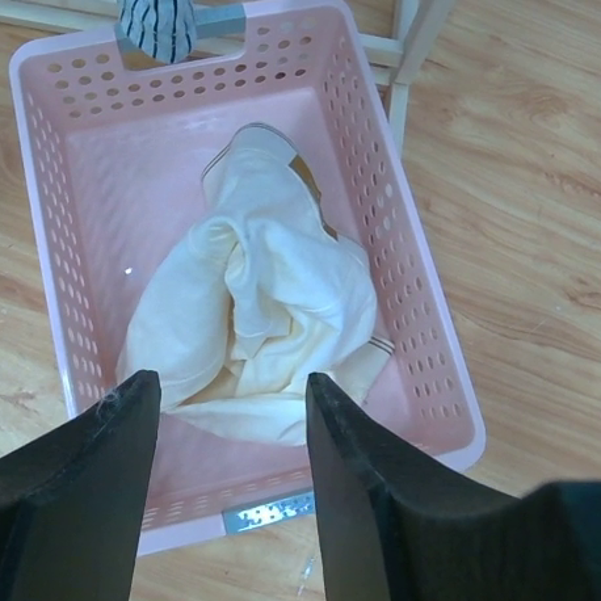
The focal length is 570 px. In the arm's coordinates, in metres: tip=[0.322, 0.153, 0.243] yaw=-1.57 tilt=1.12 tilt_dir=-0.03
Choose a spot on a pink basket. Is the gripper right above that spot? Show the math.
Pink basket: pixel (126, 130)
Spot straight below the gripper: (226, 426)
Gap right in the picture ≈ -0.076 m
Gap up in the picture ≈ 0.211 m
Picture right, in the arm's axes = (cos(yaw), sin(yaw)) = (cos(-1.57), sin(-1.57)) = (0.001, -1.000)
Picture up, in the arm's axes = (-sin(yaw), cos(yaw)) = (1.000, 0.001)
Move = gap right · picture right + gap up · picture up = -0.076 · (0.001, -1.000) + 0.211 · (1.000, 0.001) = (0.211, 0.076) m
Goal = tip + move = (0.322, 0.153) + (0.211, 0.076) = (0.533, 0.229) m
Distance to move = √(0.211² + 0.076²) = 0.224 m
Lined up (within 0.02 m)? 0.224 ≥ 0.02, so no
